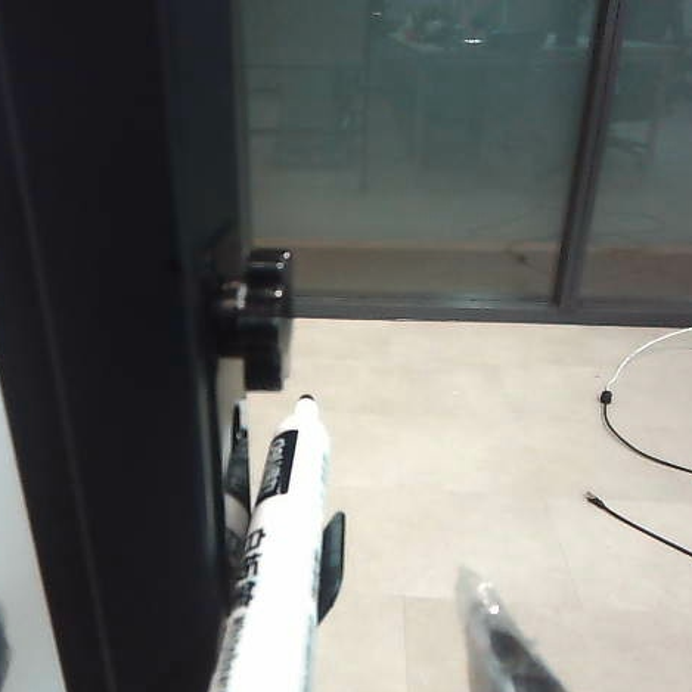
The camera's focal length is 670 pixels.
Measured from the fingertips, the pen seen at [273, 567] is twenty-three millimetres away.
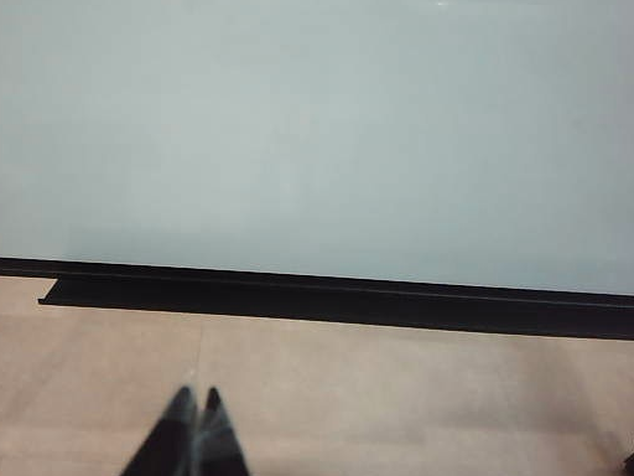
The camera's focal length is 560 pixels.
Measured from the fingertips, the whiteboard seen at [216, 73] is four hundred twenty-six millimetres away.
